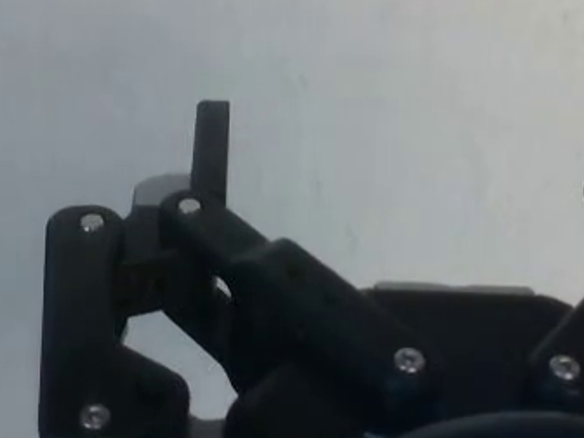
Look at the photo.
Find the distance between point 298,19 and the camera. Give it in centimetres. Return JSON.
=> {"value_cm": 51.1}
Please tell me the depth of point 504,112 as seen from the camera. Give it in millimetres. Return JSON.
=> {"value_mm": 531}
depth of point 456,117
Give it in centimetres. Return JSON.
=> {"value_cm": 53.4}
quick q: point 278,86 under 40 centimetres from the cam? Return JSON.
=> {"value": false}
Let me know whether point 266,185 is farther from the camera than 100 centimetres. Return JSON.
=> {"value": false}
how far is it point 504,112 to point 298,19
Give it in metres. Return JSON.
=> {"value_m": 0.113}
